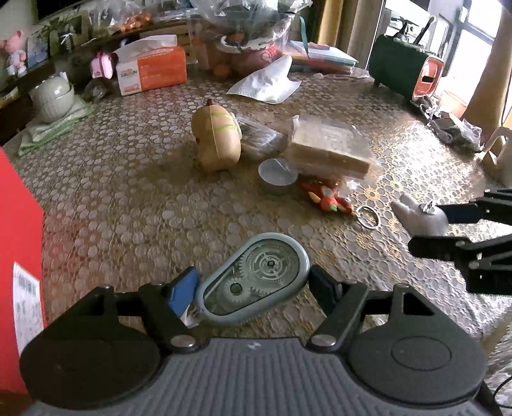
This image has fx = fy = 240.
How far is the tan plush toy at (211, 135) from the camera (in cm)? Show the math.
Actual span ~ 4.5 cm
Edge pixels: (195, 139), (240, 130)
Span in the image = sqrt((240 - 195)**2 + (139 - 130)**2) = 46 px
Depth = focal length * actual span / span in the image = 240 * 4.5 / 46 = 23.5 cm
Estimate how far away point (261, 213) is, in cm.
22.1
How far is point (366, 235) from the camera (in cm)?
21.3
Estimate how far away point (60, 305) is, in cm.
14.6
